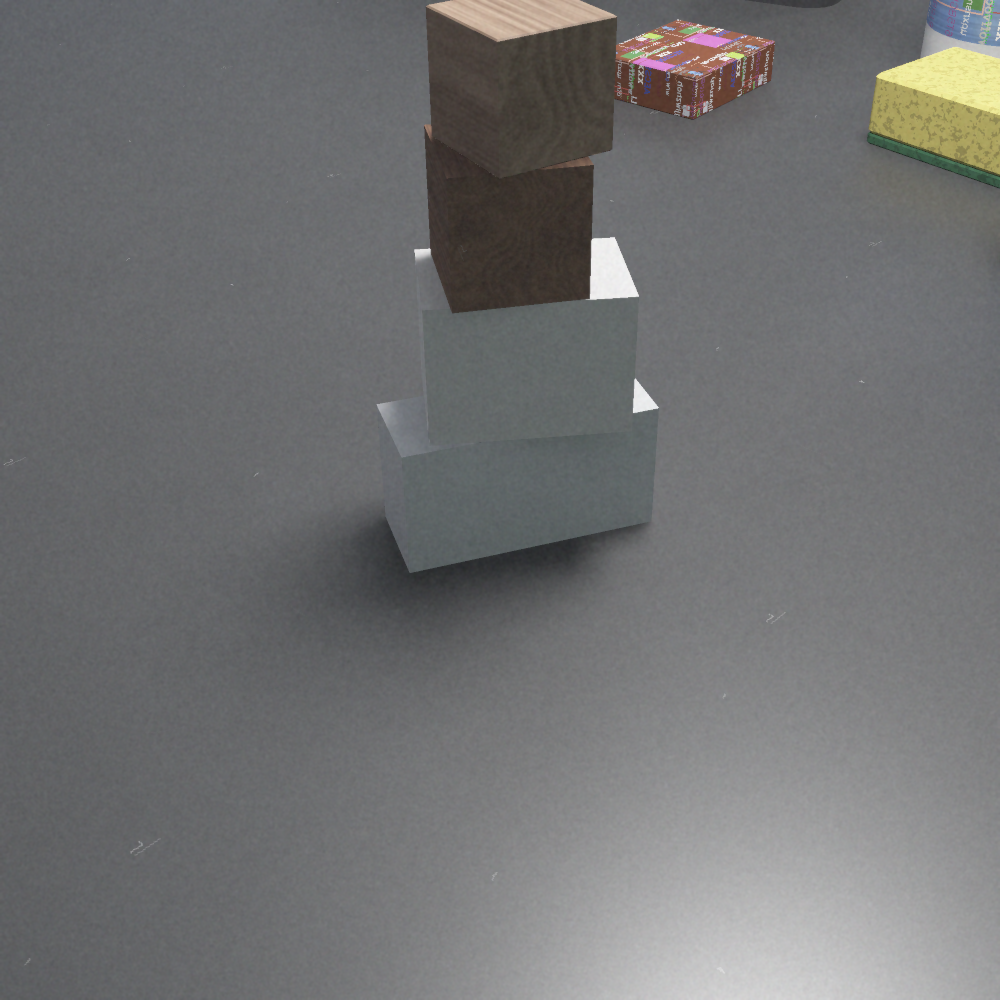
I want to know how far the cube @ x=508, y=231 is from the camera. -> Roughly 39.0 cm
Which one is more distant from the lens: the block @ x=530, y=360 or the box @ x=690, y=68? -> The box
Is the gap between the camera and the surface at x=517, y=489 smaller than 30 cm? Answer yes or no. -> No
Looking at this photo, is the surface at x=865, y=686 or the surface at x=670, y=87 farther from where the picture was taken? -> The surface at x=670, y=87
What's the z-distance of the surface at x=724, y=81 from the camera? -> Roughly 81.0 cm
